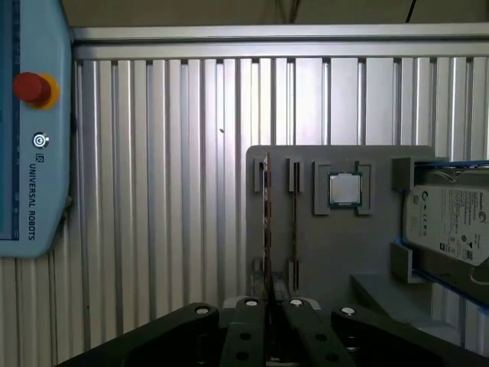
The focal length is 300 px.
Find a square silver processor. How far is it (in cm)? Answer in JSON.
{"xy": [345, 185], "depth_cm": 32.2}
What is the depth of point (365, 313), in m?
0.11
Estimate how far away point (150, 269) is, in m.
0.35
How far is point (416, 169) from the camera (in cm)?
30.3
